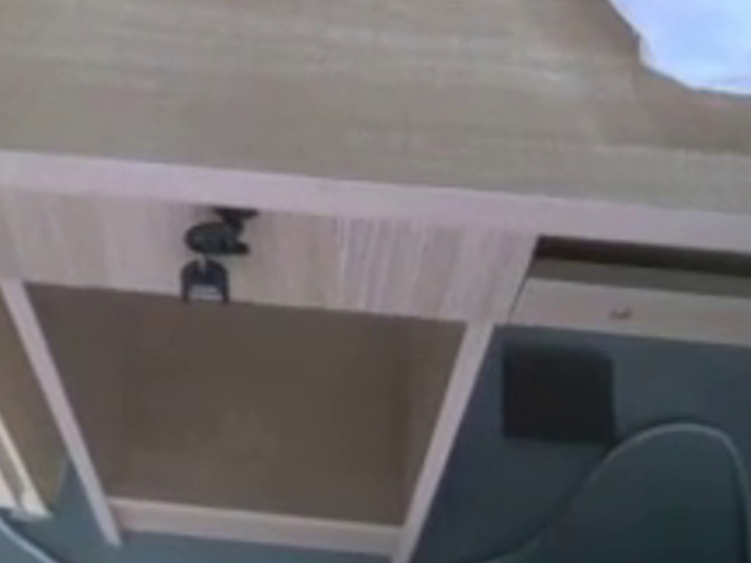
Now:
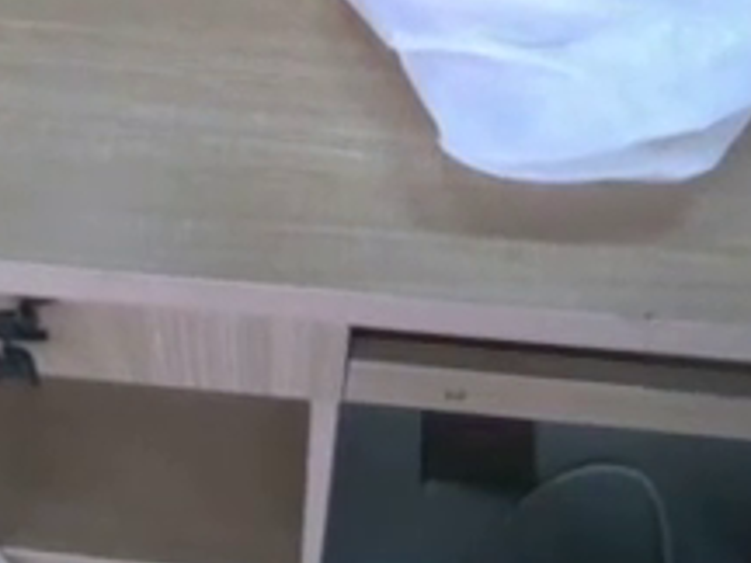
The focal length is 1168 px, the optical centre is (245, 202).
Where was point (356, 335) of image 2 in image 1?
[541, 249]
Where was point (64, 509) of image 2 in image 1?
[166, 460]
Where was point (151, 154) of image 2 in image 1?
[353, 74]
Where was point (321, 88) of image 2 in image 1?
[508, 14]
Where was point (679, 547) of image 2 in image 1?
out of view
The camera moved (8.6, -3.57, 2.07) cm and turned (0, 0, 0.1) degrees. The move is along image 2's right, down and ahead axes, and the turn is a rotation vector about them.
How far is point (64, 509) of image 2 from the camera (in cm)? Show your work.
Same point in image 1: (166, 460)
Lens distortion: small
With the camera's turn undone = (166, 460) rotated by (0, 0, -0.1) degrees = (166, 460)
Shift in x = 166 - 64 = 102 px
Pixels from centre = 166 - 245 = -79 px
Depth = (focal length * move right - pixels from centre * move ahead) / shift = (1168 * 8.6 - (-79) * 2.07) / 102 = (10044.8 - (-163.53)) / 102 = 10208.33 / 102 = 100.1 cm
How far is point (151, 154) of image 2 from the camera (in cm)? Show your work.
Same point in image 1: (353, 74)
Lens distortion: small
With the camera's turn undone = (353, 74) rotated by (0, 0, -0.1) degrees = (353, 74)
Shift in x = 353 - 151 = 202 px
Pixels from centre = 353 - 245 = 108 px
Depth = (focal length * move right - pixels from centre * move ahead) / shift = (1168 * 8.6 - 108 * 2.07) / 202 = (10044.8 - 223.56) / 202 = 9821.24 / 202 = 48.6 cm
